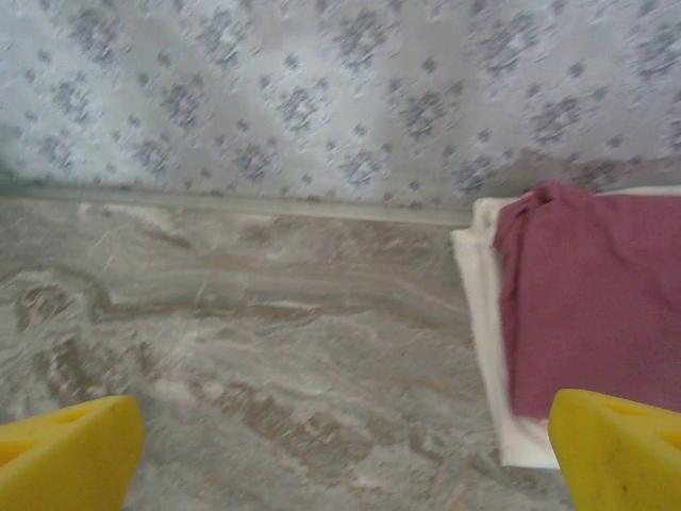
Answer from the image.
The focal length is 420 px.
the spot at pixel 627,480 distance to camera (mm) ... 71
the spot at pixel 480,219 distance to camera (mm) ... 391
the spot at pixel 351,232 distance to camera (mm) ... 421
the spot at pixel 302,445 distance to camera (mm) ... 296
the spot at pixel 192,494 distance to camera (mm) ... 279
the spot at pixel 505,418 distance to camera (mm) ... 292
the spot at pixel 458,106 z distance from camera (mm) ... 364
